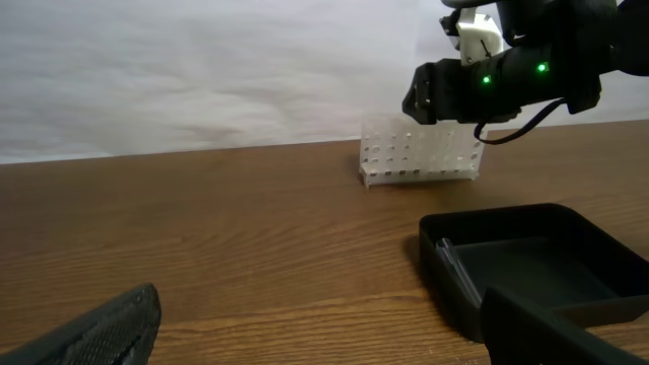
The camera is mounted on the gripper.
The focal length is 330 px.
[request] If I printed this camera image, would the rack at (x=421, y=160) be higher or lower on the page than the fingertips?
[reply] higher
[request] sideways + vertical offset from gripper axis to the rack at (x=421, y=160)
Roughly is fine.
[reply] 14 centimetres right / 11 centimetres down
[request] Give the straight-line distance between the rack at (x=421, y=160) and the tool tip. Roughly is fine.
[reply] 43 centimetres
